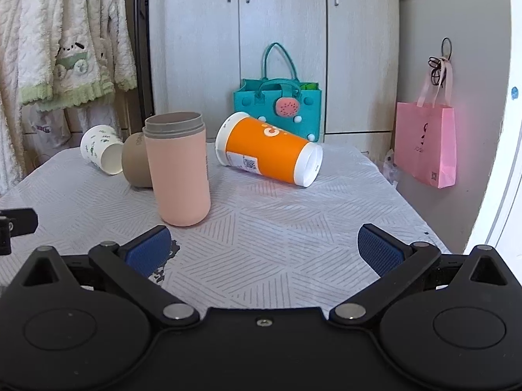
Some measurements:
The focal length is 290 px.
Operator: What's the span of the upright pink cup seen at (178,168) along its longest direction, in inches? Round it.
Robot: 5 inches.
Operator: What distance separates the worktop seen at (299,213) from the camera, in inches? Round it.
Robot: 13 inches.
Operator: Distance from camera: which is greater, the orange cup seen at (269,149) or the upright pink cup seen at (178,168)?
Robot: The orange cup.
